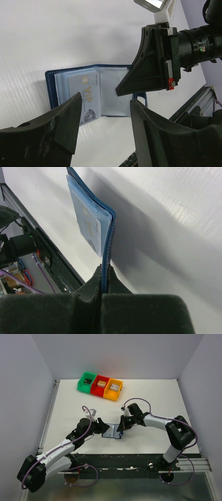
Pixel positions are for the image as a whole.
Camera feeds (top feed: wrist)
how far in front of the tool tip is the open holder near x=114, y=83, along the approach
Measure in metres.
0.073
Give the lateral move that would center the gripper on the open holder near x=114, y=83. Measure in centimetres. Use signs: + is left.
-1.1
